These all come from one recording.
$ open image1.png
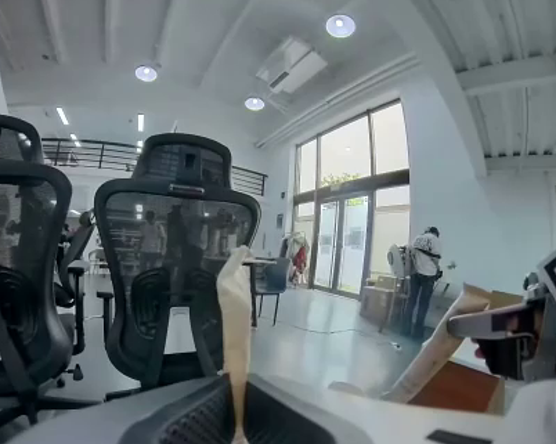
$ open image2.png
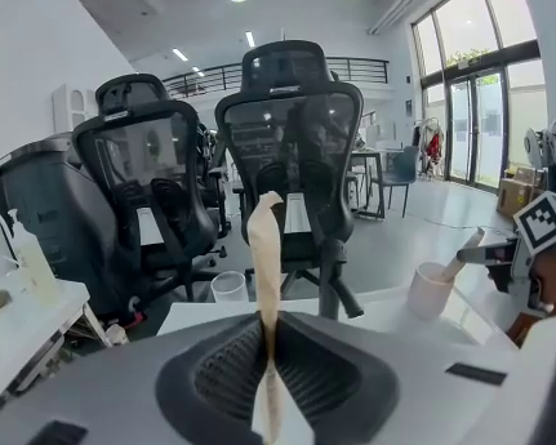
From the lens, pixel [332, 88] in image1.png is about 15.6 ft away.
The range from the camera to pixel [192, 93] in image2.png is 16.1 ft.
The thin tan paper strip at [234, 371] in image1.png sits 0.3 ft from the camera.
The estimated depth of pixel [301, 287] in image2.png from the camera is 3.7 ft.
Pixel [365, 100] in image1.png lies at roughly 14.6 ft from the camera.
